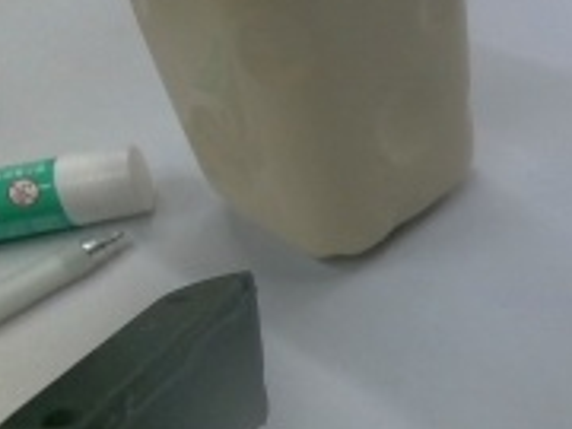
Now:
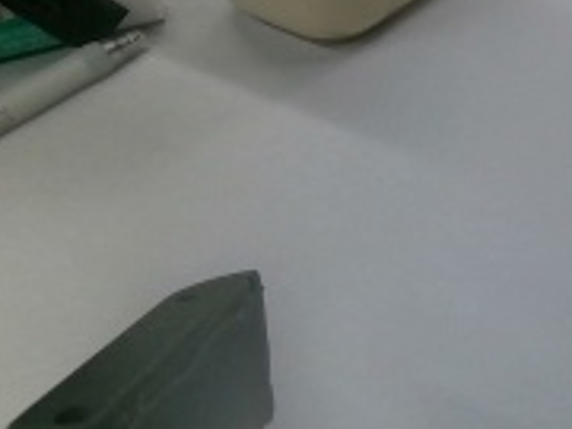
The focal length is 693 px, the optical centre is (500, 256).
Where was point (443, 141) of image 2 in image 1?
[446, 397]
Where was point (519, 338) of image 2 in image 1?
out of view
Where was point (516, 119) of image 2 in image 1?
[524, 374]
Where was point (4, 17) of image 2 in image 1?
out of view
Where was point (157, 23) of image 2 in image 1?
[144, 216]
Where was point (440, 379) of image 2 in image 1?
out of view
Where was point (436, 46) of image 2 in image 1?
[440, 269]
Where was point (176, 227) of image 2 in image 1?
out of view
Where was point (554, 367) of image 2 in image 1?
out of view
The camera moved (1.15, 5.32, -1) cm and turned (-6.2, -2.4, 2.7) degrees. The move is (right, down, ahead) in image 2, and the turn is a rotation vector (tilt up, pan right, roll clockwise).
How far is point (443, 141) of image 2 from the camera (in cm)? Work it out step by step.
In image 1: (446, 397)
Lens distortion: small
With the camera's turn undone = (446, 397) rotated by (6.2, 2.4, -2.7) degrees = (481, 322)
Parallax in y = 322 - 141 = 181 px
Pixels from centre = 322 - 256 = 66 px
Depth = (focal length * move down - pixels from centre * move ahead) / parallax = (693 * 5.32 - 66 * (-1)) / 181 = (3686.76 - (-66)) / 181 = 3752.76 / 181 = 20.7 cm
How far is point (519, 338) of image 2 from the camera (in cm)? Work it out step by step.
In image 1: out of view, so can't triangulate
Depth by eye: about 15.9 cm
